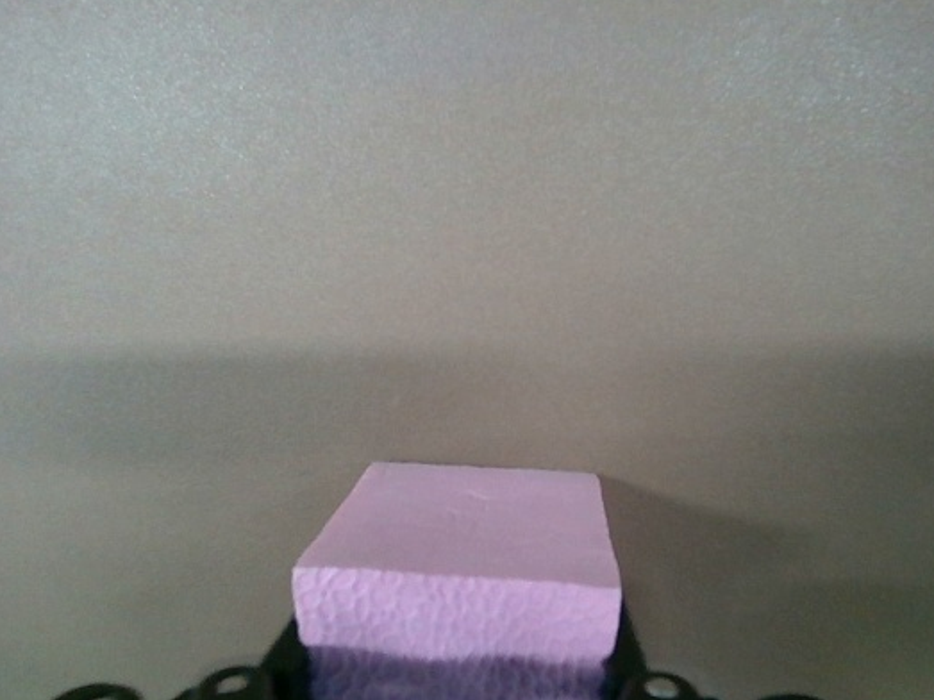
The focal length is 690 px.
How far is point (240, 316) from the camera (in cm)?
17.8
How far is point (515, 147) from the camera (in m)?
0.163
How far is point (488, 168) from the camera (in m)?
0.164
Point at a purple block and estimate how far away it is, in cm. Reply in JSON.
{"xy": [458, 597], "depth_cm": 12.2}
